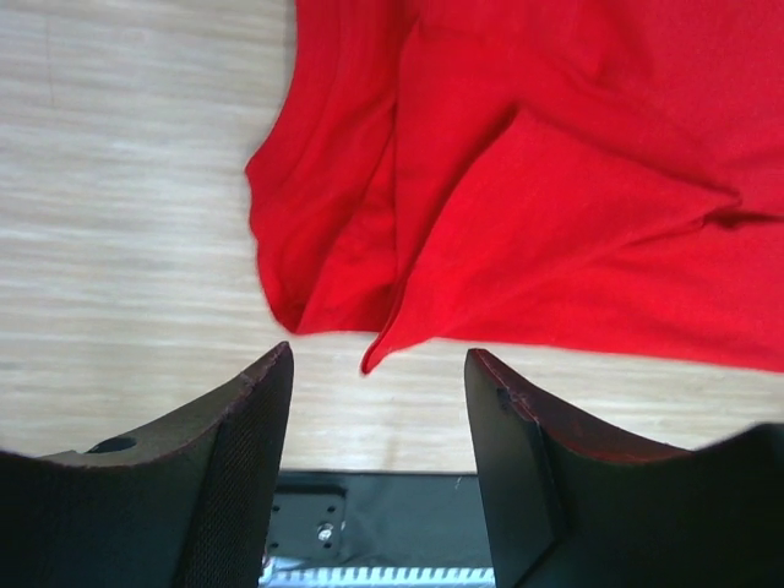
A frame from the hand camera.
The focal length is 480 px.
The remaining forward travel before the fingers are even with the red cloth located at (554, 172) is 0.13 meters.
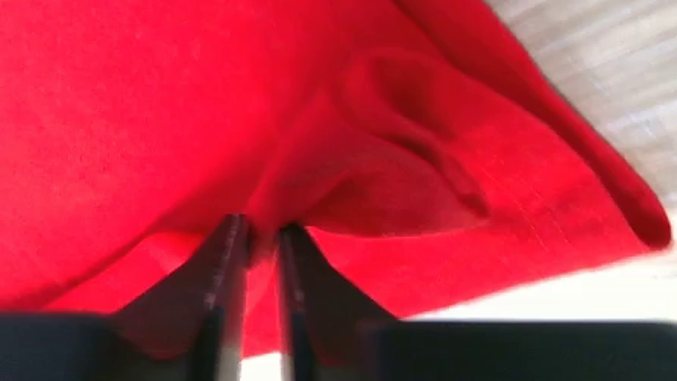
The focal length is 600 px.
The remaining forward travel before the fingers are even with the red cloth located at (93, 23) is 0.06 meters.
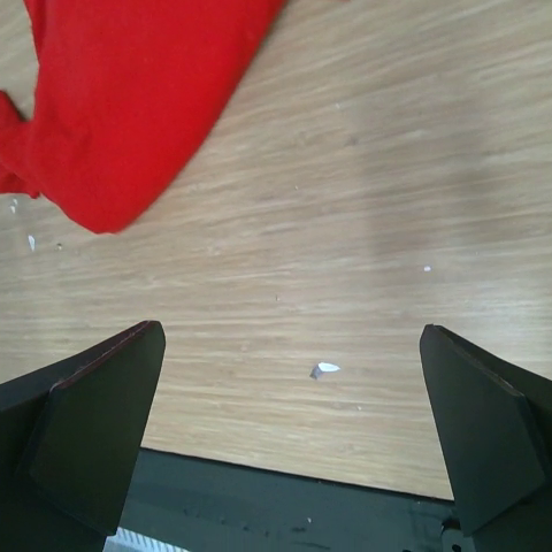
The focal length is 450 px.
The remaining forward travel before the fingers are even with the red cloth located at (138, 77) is 0.23 meters.
